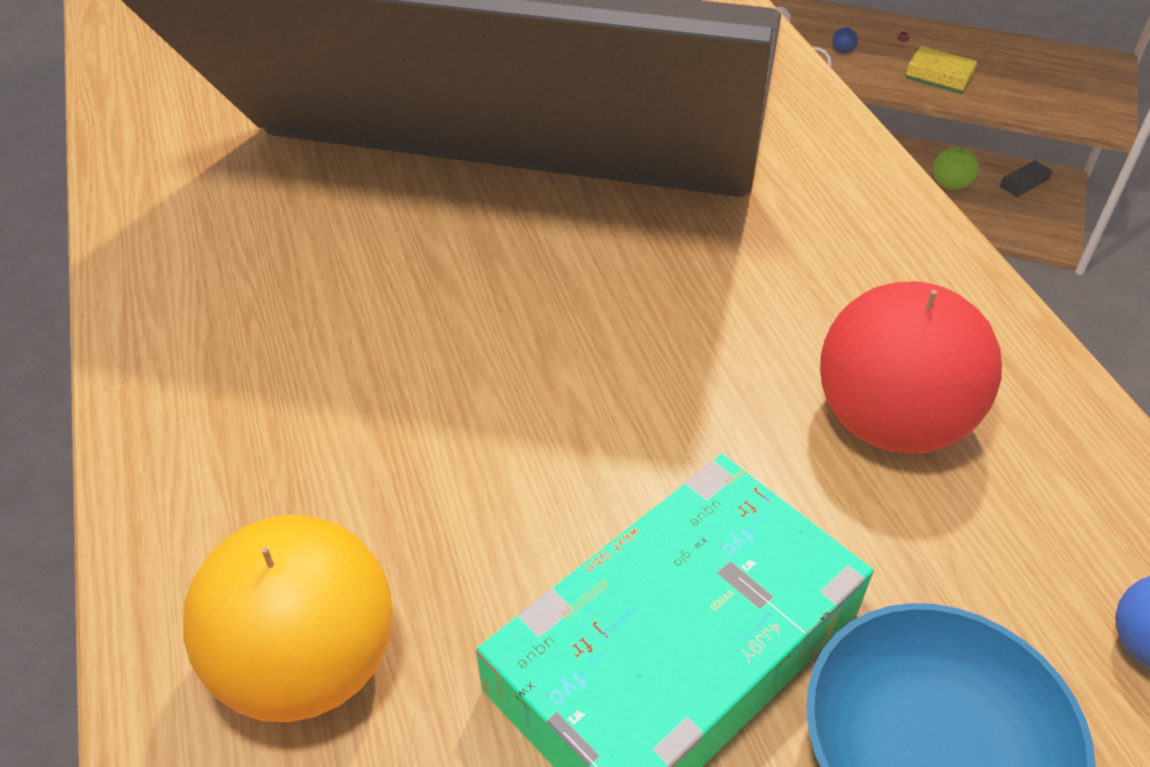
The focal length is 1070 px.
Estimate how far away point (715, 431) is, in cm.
52.6
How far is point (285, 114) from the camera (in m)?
0.653
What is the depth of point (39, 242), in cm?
191.0
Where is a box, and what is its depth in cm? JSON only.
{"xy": [674, 628], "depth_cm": 41.3}
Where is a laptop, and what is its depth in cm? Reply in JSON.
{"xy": [499, 79], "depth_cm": 54.1}
